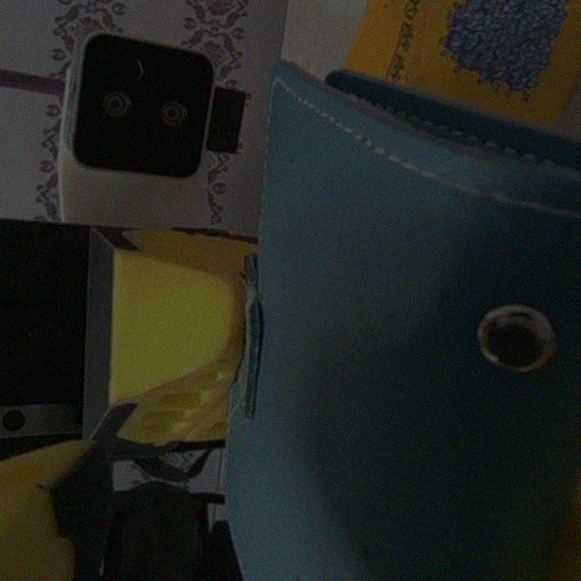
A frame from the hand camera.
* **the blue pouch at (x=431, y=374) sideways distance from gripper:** 12 mm right
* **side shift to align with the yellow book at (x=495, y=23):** 77 mm right
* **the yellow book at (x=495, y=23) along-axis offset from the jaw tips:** 200 mm
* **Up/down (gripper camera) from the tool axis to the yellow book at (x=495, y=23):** up
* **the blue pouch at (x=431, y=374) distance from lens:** 63 mm
